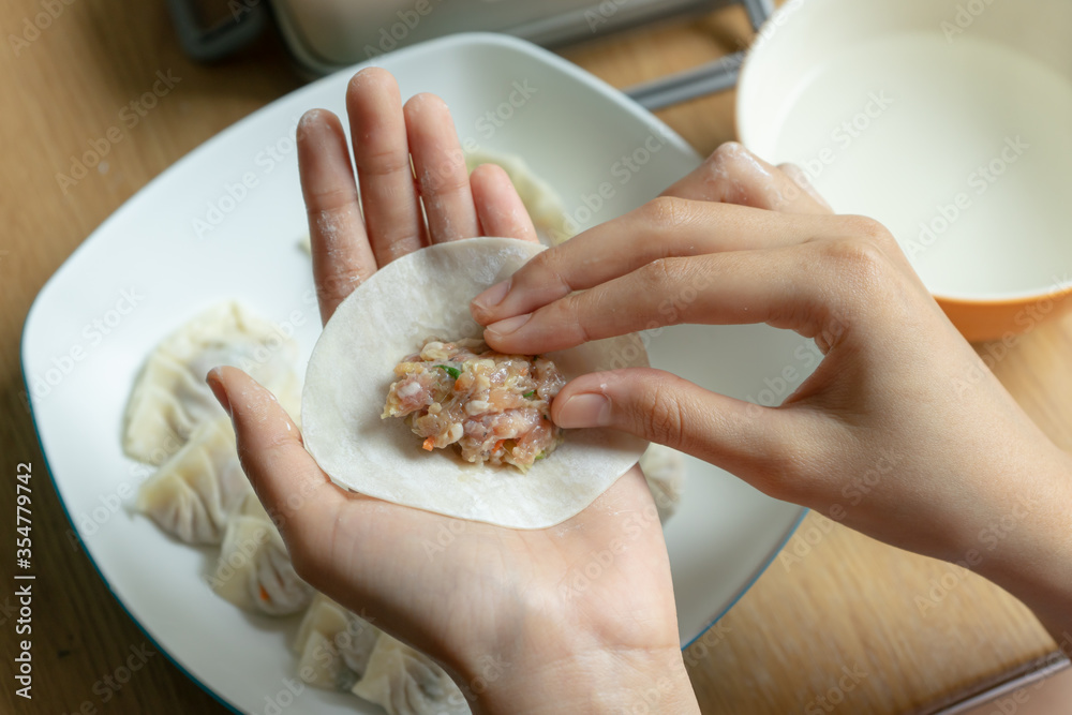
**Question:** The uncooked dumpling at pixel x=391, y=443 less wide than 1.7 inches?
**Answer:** no

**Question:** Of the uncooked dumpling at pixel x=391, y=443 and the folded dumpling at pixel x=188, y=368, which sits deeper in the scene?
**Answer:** The more distant is the folded dumpling.

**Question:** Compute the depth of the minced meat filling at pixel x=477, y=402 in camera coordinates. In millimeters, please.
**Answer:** It's about 242 millimeters away.

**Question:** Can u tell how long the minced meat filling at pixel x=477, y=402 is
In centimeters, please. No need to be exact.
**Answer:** I'd say 4 centimeters.

